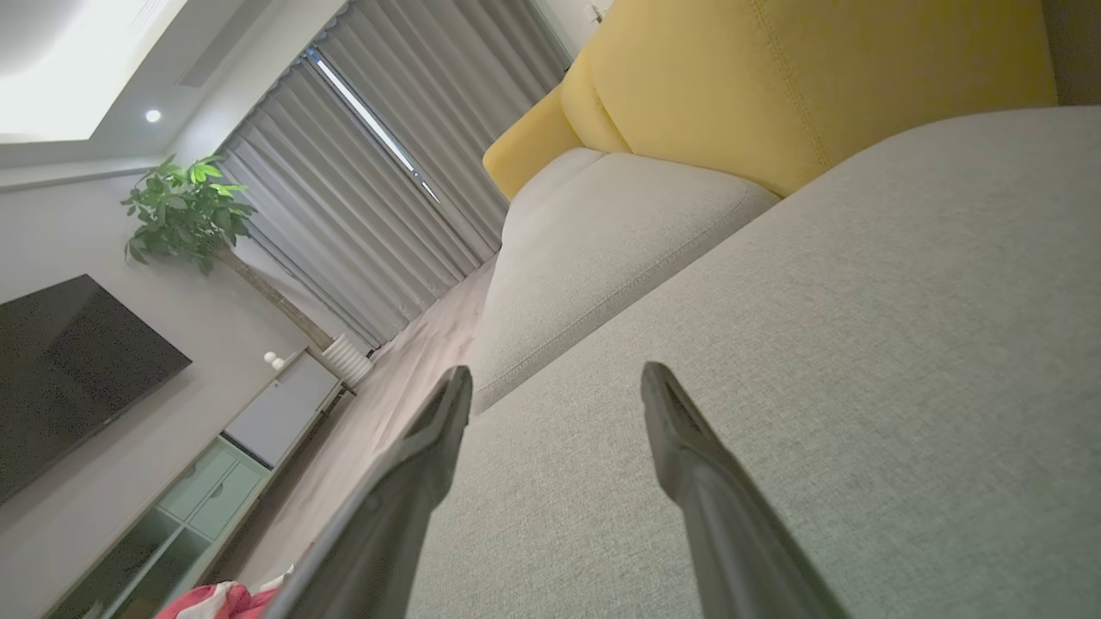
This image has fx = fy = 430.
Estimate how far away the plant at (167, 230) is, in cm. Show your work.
Physical size ≈ 75.5 cm
Edges: (134, 259), (225, 182)
Size in pixels = √((225 - 134)² + (259 - 182)²) = 119 px
Depth = focal length · physical size / size in pixels = 430 · 75.5 / 119 = 272.8 cm
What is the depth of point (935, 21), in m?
0.421
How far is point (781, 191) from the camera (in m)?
0.580
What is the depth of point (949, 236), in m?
0.245
